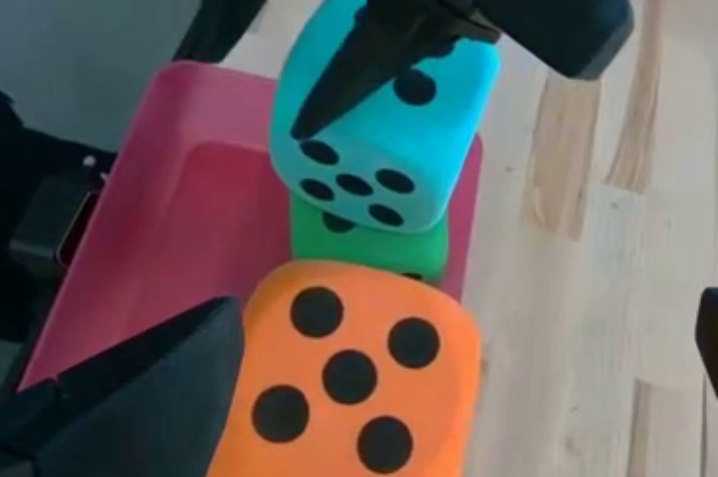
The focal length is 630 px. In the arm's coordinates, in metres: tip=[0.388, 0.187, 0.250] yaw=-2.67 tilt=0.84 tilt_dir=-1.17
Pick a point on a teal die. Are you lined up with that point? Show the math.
Teal die: at (375, 169)
Where the gripper would land, going straight down: (433, 424)
Gap right in the picture ≈ -0.022 m
Gap up in the picture ≈ 0.100 m
Picture right, in the arm's axes = (cos(yaw), sin(yaw)) = (cos(-2.67), sin(-2.67)) = (-0.891, -0.454)
Picture up, in the arm's axes = (-sin(yaw), cos(yaw)) = (0.454, -0.891)
Move = gap right × picture right + gap up × picture up = -0.022 × (-0.891, -0.454) + 0.100 × (0.454, -0.891) = (0.065, -0.079) m
New position = tip + move = (0.388, 0.187) + (0.065, -0.079) = (0.453, 0.108) m
Distance to move = √(0.065² + (-0.079)²) = 0.102 m
Lined up (within 0.02 m)? 0.102 ≥ 0.02, so no
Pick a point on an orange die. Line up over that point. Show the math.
Orange die: at (348, 425)
Where the gripper would land, going straight down: (433, 424)
Gap right in the picture ≈ -0.026 m
Gap up in the picture ≈ -0.002 m
Picture right, in the arm's axes = (cos(yaw), sin(yaw)) = (cos(-2.67), sin(-2.67)) = (-0.891, -0.454)
Picture up, in the arm's axes = (-sin(yaw), cos(yaw)) = (0.454, -0.891)
Move = gap right × picture right + gap up × picture up = -0.026 × (-0.891, -0.454) + (-0.002) × (0.454, -0.891) = (0.022, 0.014) m
New position = tip + move = (0.388, 0.187) + (0.022, 0.014) = (0.410, 0.201) m
Distance to move = √(0.022² + 0.014²) = 0.026 m
Lined up to begin with (within 0.02 m)? 0.026 ≥ 0.02, so no
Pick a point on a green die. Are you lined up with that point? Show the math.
Green die: at (326, 237)
Where the gripper would land, going straight down: (433, 424)
Gap right in the picture ≈ -0.044 m
Gap up in the picture ≈ 0.097 m
Picture right, in the arm's axes = (cos(yaw), sin(yaw)) = (cos(-2.67), sin(-2.67)) = (-0.891, -0.454)
Picture up, in the arm's axes = (-sin(yaw), cos(yaw)) = (0.454, -0.891)
Move = gap right × picture right + gap up × picture up = -0.044 × (-0.891, -0.454) + 0.097 × (0.454, -0.891) = (0.083, -0.066) m
New position = tip + move = (0.388, 0.187) + (0.083, -0.066) = (0.471, 0.121) m
Distance to move = √(0.083² + (-0.066)²) = 0.106 m
Lined up (within 0.02 m)? 0.106 ≥ 0.02, so no
